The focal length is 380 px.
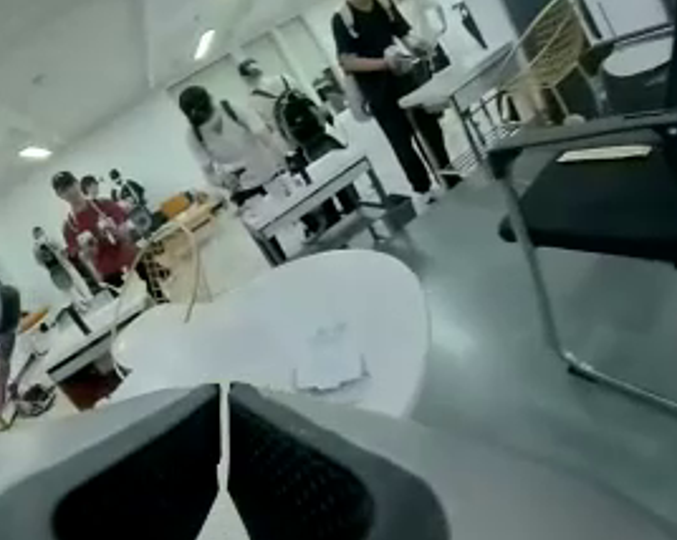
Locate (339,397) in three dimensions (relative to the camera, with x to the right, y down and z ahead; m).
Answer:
(0.003, 0.108, 0.331)

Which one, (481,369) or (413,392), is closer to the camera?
(413,392)

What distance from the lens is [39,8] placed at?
5.932 ft

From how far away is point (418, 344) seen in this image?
34.4cm

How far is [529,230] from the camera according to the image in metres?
0.798

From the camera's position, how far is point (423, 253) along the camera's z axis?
1.797 metres

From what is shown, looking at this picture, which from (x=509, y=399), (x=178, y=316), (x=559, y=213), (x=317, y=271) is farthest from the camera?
(x=178, y=316)

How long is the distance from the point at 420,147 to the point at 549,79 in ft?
4.245

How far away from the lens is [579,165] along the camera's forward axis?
86.3 centimetres

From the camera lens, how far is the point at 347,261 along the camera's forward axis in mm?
560

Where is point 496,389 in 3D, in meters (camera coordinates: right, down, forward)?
(0.428, 0.323, 1.050)

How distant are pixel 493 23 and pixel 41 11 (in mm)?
3270

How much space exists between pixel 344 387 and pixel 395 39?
8.077 feet

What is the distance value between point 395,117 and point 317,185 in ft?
3.674

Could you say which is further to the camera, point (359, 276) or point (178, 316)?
point (178, 316)

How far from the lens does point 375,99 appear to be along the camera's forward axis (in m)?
2.519

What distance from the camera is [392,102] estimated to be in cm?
252.0

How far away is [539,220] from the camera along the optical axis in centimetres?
79.4

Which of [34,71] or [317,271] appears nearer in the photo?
[317,271]

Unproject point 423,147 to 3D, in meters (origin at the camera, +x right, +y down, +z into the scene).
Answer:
(0.621, -0.840, 2.668)

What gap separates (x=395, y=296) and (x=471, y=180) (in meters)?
1.935

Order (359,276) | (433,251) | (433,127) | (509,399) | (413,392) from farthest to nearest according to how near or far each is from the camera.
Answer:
1. (433,127)
2. (433,251)
3. (509,399)
4. (359,276)
5. (413,392)

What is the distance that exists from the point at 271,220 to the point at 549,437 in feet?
4.382
